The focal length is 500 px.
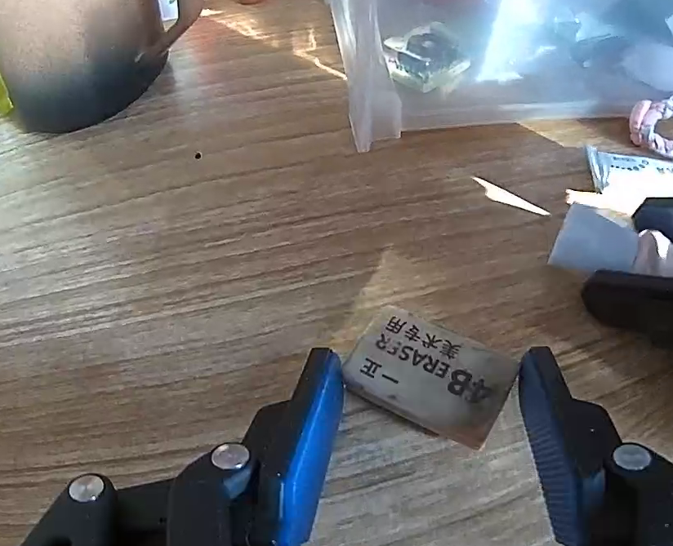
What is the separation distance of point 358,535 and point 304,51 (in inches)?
8.38

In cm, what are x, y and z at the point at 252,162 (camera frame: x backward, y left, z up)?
(-18.6, 3.3, 4.1)

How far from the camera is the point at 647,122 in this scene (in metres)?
0.174

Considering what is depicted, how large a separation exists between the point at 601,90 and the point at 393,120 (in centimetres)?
9.0

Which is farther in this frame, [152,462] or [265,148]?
[265,148]

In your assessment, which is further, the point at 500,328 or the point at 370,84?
the point at 370,84

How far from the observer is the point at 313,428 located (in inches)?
3.68

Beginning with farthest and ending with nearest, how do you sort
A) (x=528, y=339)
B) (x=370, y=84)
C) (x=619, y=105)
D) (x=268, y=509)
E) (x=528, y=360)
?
(x=619, y=105), (x=370, y=84), (x=528, y=339), (x=528, y=360), (x=268, y=509)

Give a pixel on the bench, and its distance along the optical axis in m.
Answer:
(106, 280), 0.158 m

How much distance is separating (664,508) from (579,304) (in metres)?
0.093

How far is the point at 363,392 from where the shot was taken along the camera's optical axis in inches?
4.80

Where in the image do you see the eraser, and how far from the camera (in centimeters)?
(426, 379), 11.5 centimeters

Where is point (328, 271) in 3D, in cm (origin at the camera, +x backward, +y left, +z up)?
(-15.5, 0.2, 0.1)

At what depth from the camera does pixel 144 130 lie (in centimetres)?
20.3

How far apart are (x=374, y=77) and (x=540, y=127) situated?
0.078m

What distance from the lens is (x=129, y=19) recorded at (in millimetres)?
180

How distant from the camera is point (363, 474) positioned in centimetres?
11.8

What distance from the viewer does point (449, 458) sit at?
0.390 feet

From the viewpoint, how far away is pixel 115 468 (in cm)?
12.1
